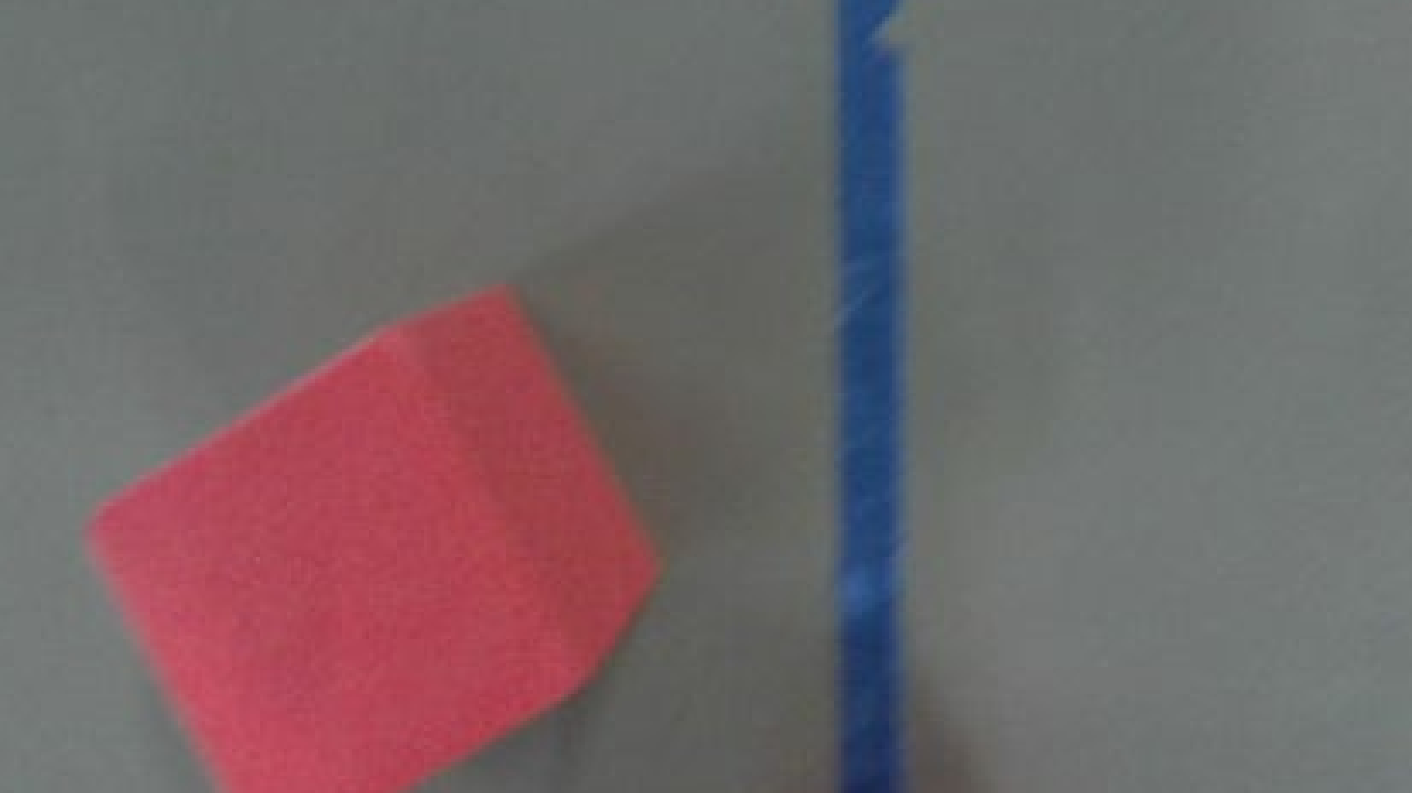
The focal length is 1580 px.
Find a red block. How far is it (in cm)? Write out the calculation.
Location: (401, 558)
Endpoints: (280, 394), (480, 744)
Apparent span = sqrt((480 - 280)^2 + (744 - 394)^2) = 403 px
Physical span: about 5.0 cm
Distance from the camera = focal length * physical span / apparent span = 1580 * 5.0 / 403 = 19.6 cm
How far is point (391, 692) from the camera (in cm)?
19.5
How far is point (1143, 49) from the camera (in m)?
0.232
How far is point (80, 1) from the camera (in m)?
0.251
